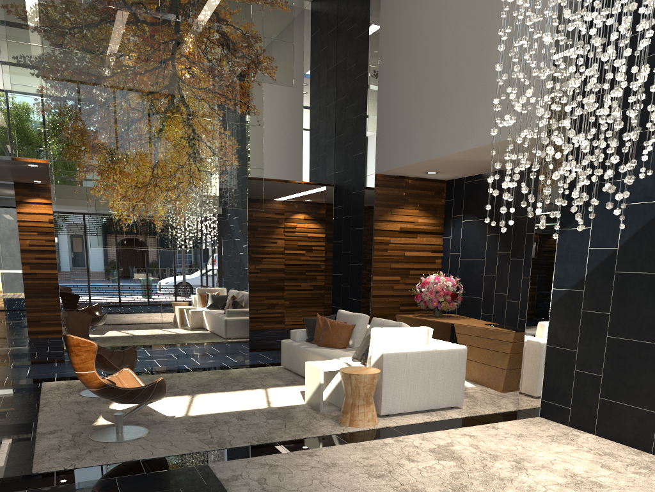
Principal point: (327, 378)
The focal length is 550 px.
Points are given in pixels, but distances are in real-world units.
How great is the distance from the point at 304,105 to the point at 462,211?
3076 millimetres

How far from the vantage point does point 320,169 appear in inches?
362

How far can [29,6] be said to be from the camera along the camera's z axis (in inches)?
250

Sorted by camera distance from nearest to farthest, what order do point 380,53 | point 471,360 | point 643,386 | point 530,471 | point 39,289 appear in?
point 530,471 → point 643,386 → point 471,360 → point 380,53 → point 39,289

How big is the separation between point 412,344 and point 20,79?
5508mm

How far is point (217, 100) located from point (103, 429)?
4902mm

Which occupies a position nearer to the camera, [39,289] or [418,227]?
[418,227]

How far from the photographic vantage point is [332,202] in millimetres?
9446

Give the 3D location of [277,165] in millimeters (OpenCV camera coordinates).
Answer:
(-807, -3421, 8868)

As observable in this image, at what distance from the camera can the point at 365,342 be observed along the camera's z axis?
6.09 meters

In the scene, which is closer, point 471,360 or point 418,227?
point 471,360

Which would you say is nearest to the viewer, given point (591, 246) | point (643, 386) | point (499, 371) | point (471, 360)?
point (643, 386)

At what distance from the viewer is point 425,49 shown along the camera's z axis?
22.5ft

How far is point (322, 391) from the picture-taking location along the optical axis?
5.62 metres

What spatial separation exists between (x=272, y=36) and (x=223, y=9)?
714 millimetres

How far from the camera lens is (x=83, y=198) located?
6.96 m

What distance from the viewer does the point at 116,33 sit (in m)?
6.77

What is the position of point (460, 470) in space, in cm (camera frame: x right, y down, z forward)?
(100, 69, 415)

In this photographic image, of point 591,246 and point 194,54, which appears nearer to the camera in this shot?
point 591,246

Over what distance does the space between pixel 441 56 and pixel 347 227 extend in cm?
299

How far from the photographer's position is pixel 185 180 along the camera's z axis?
7445mm

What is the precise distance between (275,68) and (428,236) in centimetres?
328

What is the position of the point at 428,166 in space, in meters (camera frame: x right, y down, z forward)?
(1.37, -2.86, 7.45)
